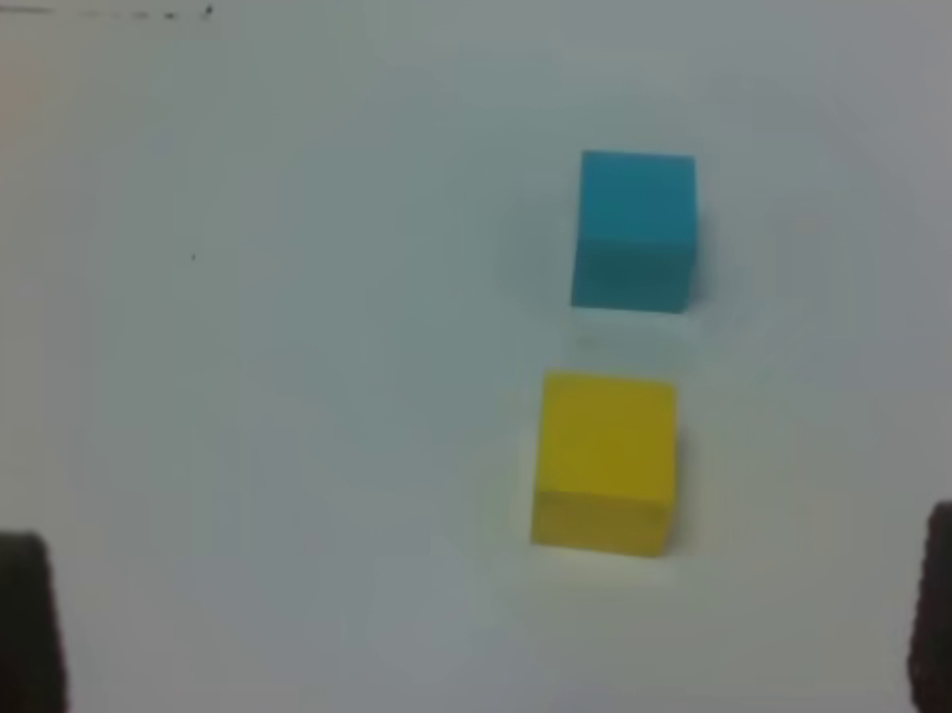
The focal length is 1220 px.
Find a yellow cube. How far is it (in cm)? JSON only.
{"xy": [606, 462], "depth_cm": 35.3}
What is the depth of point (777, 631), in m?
0.354
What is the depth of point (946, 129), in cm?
47.8
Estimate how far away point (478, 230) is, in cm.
45.2
